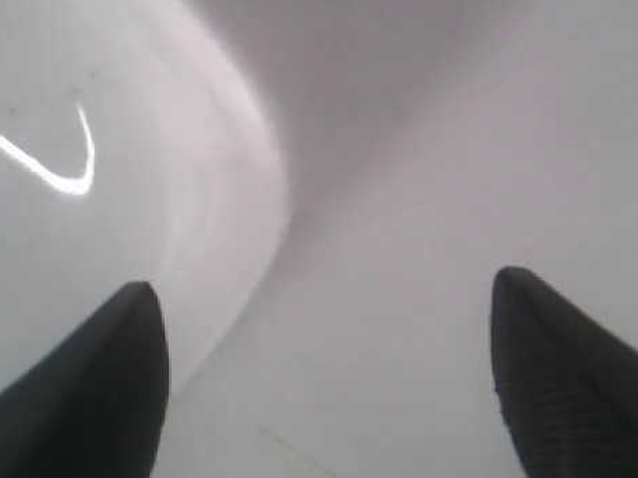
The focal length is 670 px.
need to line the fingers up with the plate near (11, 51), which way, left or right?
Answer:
left
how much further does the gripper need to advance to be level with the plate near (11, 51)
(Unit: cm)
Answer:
about 6.8 centimeters
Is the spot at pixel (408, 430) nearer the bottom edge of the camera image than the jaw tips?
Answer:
yes
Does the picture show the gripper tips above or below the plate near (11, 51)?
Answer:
below
